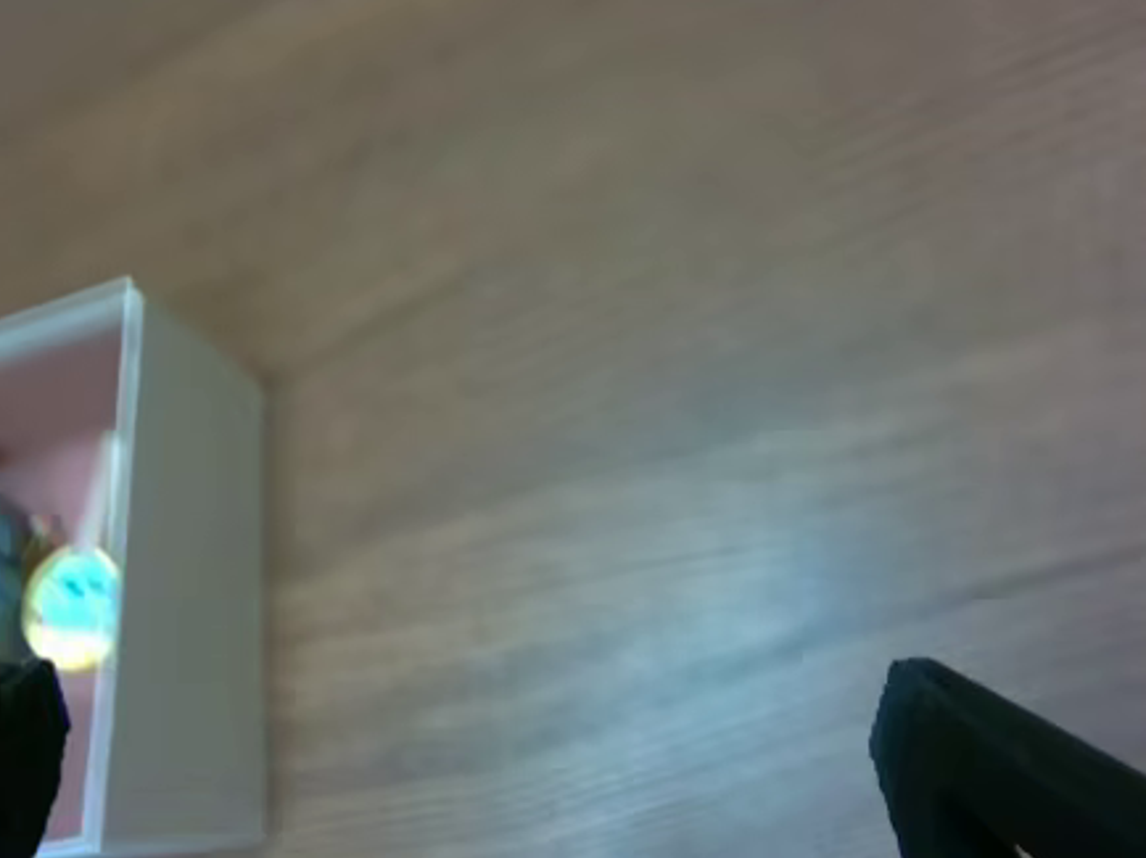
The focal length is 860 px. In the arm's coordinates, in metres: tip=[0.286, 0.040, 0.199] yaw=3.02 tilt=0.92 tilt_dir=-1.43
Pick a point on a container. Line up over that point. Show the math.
Container: at (188, 587)
Going straight down, the gripper lands at: (674, 775)
Gap right in the picture ~ -0.156 m
Gap up in the picture ~ 0.059 m
Picture right, in the arm's axes = (cos(yaw), sin(yaw)) = (cos(3.02), sin(3.02)) = (-0.993, 0.121)
Picture up, in the arm's axes = (-sin(yaw), cos(yaw)) = (-0.121, -0.993)
Move = gap right * picture right + gap up * picture up = -0.156 * (-0.993, 0.121) + 0.059 * (-0.121, -0.993) = (0.148, -0.077) m
Goal = tip + move = (0.286, 0.040) + (0.148, -0.077) = (0.434, -0.037) m
Distance to move = sqrt(0.148**2 + (-0.077)**2) = 0.167 m
Already lined up (within 0.02 m)? 0.167 >= 0.02, so no
